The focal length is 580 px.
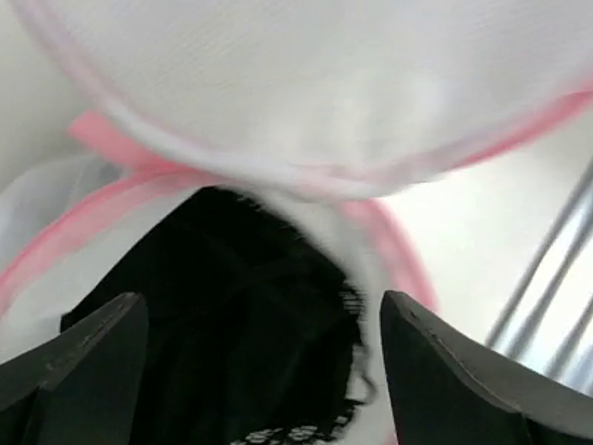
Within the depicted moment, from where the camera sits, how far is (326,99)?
15.1 centimetres

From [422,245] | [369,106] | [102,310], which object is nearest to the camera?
[102,310]

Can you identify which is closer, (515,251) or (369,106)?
(369,106)

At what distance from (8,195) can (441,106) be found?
214 millimetres

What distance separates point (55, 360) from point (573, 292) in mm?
330

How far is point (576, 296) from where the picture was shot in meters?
0.353

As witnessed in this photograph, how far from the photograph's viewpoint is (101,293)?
0.784ft

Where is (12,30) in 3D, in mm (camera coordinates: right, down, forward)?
(-137, -93, 270)

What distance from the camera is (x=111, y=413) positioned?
11.4 centimetres

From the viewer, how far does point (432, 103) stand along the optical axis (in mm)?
153

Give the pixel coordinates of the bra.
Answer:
(222, 351)

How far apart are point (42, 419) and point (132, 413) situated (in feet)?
0.180

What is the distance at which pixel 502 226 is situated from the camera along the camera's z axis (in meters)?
0.340

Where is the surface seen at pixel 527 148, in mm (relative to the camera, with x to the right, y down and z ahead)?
(133, -43, 344)

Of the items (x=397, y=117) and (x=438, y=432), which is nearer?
(x=438, y=432)

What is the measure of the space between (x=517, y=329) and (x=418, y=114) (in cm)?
23.2

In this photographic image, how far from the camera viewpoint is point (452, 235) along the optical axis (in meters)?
0.332

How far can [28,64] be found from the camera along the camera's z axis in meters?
0.273
